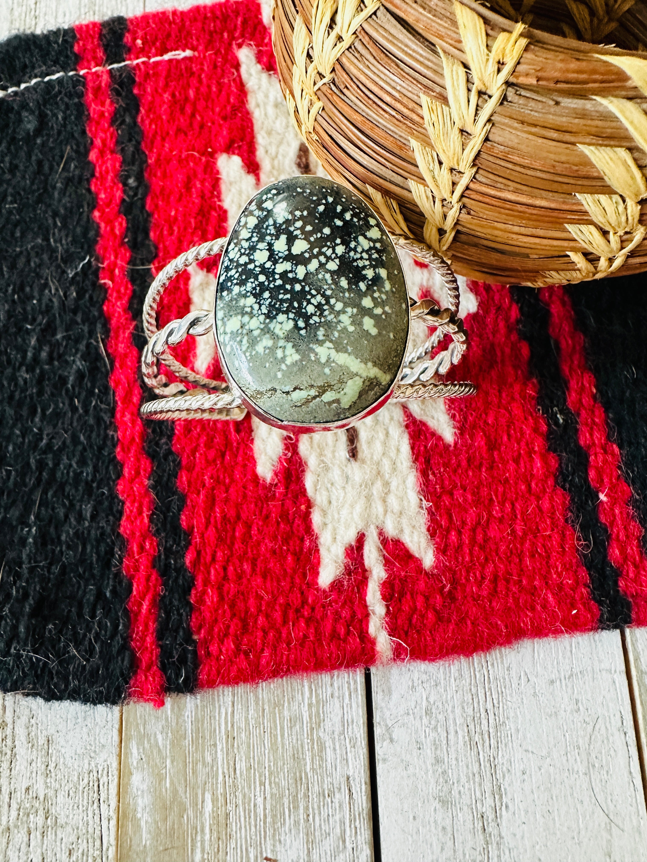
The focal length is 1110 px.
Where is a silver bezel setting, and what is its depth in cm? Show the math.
Location: (291, 424)
Edges: (304, 177), (312, 433)
Apparent size = sqrt((312 - 304)^2 + (433 - 177)^2) = 256 px
Actual size ≈ 4.8 cm
Depth = focal length * actual size / apparent size = 1110 * 4.8 / 256 = 20.8 cm
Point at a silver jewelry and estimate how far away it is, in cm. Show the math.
Location: (306, 318)
Edges: (146, 346), (456, 292)
Apparent size = sqrt((456 - 146)^2 + (346 - 292)^2) = 315 px
Actual size ≈ 5.8 cm
Depth = focal length * actual size / apparent size = 1110 * 5.8 / 315 = 20.4 cm
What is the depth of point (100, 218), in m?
0.280
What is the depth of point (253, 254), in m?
0.206
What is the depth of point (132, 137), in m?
0.285
